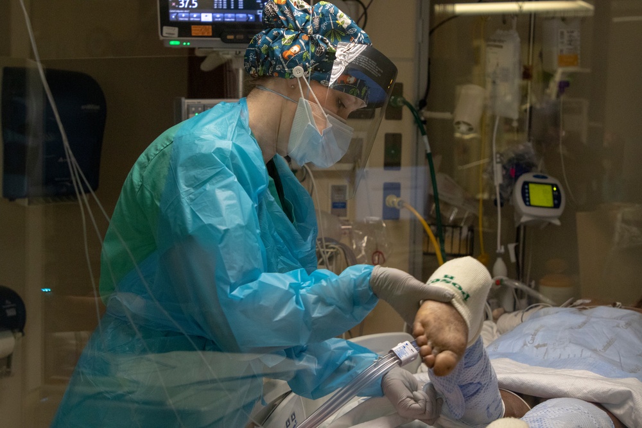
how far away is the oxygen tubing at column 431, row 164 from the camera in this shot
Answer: about 269.9 centimetres
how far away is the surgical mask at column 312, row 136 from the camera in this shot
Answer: about 176.1 centimetres
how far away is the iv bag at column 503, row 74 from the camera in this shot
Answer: about 270.6 centimetres
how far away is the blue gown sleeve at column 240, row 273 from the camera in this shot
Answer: about 154.9 centimetres
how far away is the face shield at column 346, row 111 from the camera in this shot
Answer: about 180.7 centimetres
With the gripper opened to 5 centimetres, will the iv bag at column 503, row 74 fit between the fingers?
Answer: no
